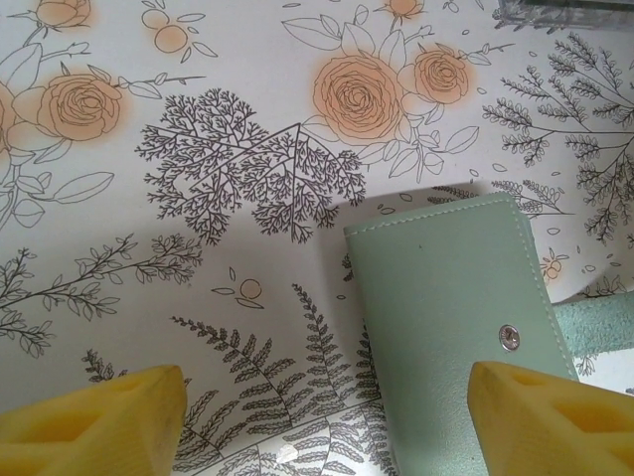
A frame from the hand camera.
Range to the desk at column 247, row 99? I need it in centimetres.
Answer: 15.3 centimetres.
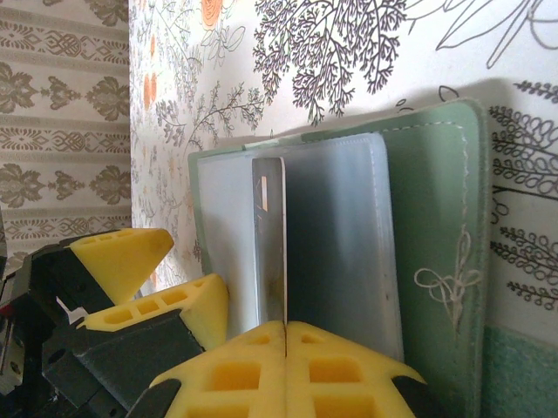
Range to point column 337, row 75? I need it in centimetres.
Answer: 9.9 centimetres.
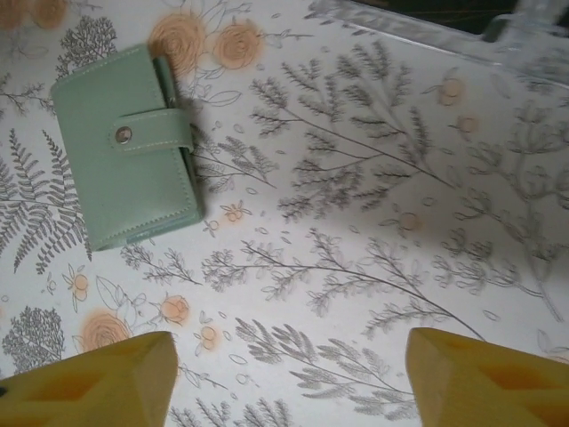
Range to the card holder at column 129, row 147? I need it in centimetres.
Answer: 19.4 centimetres.
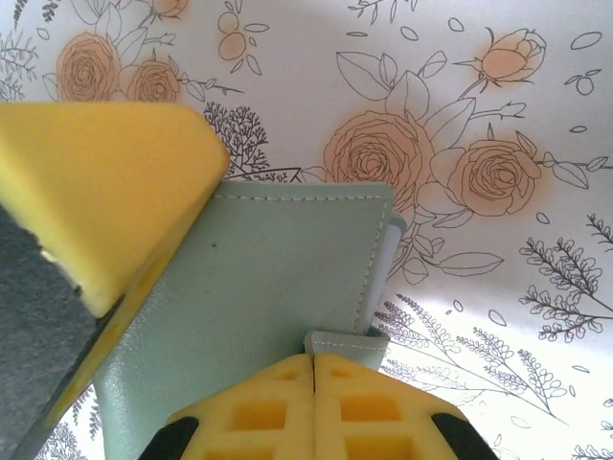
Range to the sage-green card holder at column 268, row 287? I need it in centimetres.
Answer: 9.7 centimetres.
